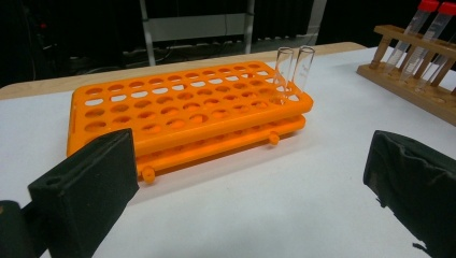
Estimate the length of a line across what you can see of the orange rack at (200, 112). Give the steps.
Real size ≈ 23.8 cm
Opposite edges: (68, 140), (311, 106)
Size in the image = √((311 - 68)² + (140 - 106)²) = 245 px
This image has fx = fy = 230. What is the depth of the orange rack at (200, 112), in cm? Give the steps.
Distance from the camera = focal length × real size / size in the image = 230 × 23.8 / 245 = 22.3 cm
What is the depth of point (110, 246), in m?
0.174
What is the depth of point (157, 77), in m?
0.287
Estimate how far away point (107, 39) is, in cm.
148.4
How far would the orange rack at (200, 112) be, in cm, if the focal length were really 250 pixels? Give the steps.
Distance from the camera = focal length × real size / size in the image = 250 × 23.8 / 245 = 24.3 cm
